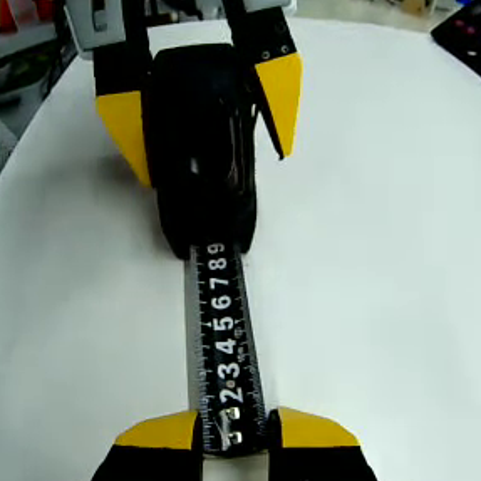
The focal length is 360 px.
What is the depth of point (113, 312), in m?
0.157
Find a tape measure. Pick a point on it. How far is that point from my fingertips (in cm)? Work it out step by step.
Where the fingertips would meet: pixel (246, 397), depth ≈ 12.5 cm
Tape measure: pixel (227, 399), depth ≈ 12.0 cm
Forward = object depth - fingertip depth = 12.0 - 12.5 = -0.5 cm
Right of the fingertips ≈ -0.7 cm
Down from the fingertips ≈ -0.2 cm
Total distance = √(forward² + right² + down²) = √((-0.5)² + (-0.7)² + (-0.2)²) = 0.9 cm
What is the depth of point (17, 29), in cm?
89.6
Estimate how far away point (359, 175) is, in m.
0.216
